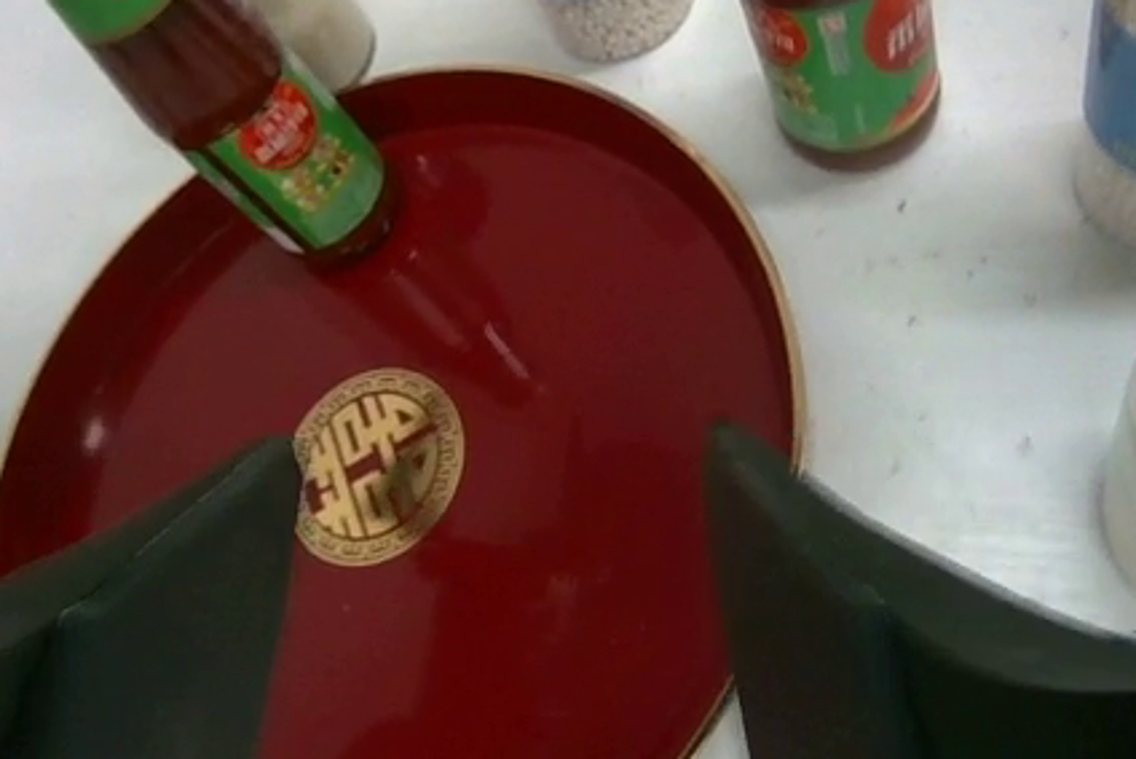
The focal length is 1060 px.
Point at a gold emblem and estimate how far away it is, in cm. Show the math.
Position in the image: (379, 449)
Edge pixels: (379, 371), (379, 561)
Apparent span = 561 - 371 = 190 px
Real span ≈ 6.8 cm
Distance = focal length · real span / apparent span = 1060 · 6.8 / 190 = 37.9 cm
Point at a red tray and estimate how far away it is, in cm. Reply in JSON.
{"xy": [505, 663], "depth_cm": 31.5}
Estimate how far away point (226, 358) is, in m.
0.412
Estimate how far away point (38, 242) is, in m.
0.492
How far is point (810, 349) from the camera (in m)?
0.327
